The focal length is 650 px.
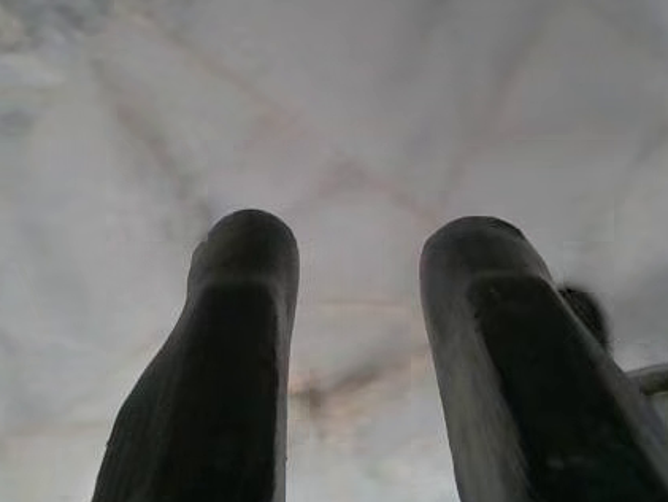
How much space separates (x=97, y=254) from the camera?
0.691 m

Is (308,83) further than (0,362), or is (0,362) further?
(0,362)

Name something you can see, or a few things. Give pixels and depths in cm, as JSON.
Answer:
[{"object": "floor", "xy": [42, 121], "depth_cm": 69.4}]

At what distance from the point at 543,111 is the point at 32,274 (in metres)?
0.552

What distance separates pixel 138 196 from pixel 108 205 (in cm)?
3.5

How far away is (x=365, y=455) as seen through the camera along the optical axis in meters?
0.661

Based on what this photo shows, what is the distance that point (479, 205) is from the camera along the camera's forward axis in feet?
2.079

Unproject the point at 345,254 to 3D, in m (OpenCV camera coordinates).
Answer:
(0.011, 0.004, 0.654)

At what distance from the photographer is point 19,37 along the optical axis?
2.289 ft

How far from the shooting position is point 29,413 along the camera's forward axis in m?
0.715

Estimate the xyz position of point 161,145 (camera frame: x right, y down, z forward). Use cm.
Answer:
(-17.9, -10.9, 67.4)

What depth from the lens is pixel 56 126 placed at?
2.269ft

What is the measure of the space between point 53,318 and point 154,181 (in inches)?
7.31

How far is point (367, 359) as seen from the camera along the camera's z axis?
656 mm

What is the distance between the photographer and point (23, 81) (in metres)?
0.697

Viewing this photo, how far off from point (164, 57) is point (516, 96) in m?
0.356

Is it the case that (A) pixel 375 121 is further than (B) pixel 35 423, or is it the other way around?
(B) pixel 35 423
